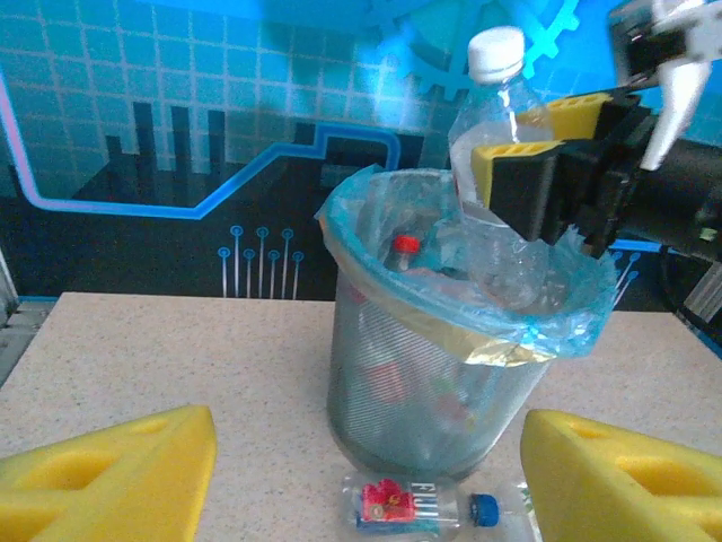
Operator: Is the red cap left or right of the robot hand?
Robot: right
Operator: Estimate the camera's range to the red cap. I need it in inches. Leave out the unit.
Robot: 20.8
